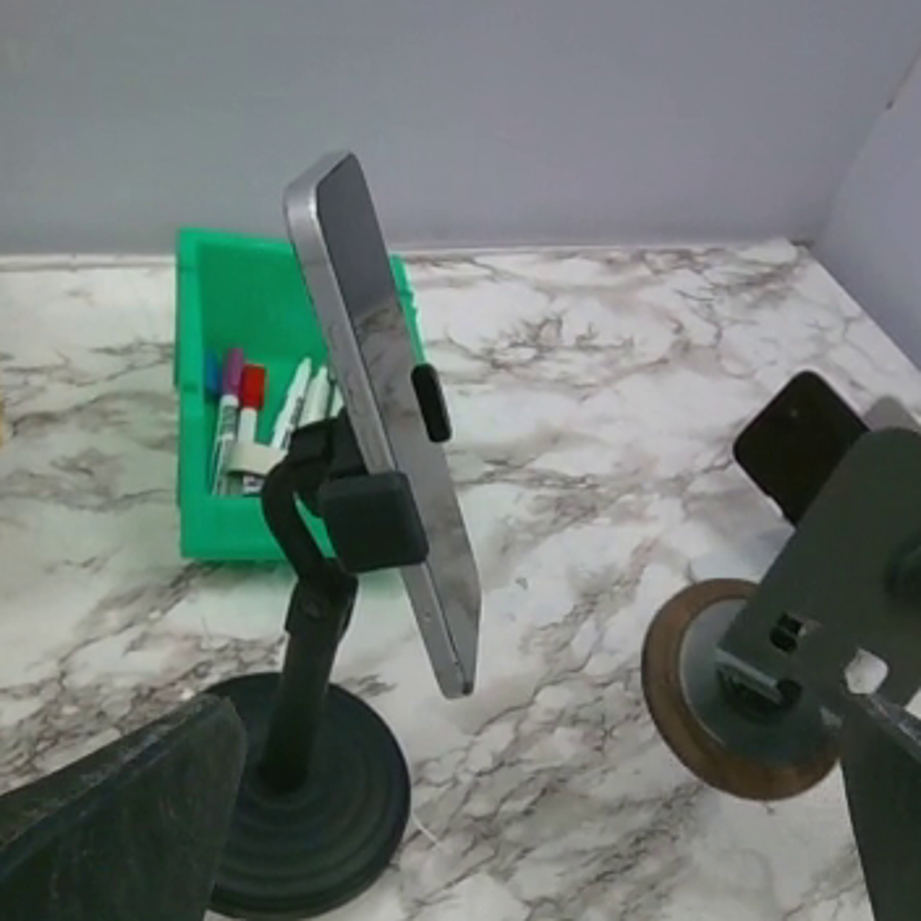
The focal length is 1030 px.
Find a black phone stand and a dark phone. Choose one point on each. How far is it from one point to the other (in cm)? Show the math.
Black phone stand: at (320, 820), depth ~ 42.5 cm
Dark phone: at (807, 427), depth ~ 59.6 cm
Gap across the image ~ 30.5 cm
Depth gap = 59.6 - 42.5 = 17.1 cm
Straight-line distance = sqrt(gap across the image**2 + depth gap**2) = sqrt(30.5**2 + 17.1**2) = 35.0 cm
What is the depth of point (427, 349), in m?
0.665
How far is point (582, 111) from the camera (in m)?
0.720
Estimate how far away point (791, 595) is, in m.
0.351
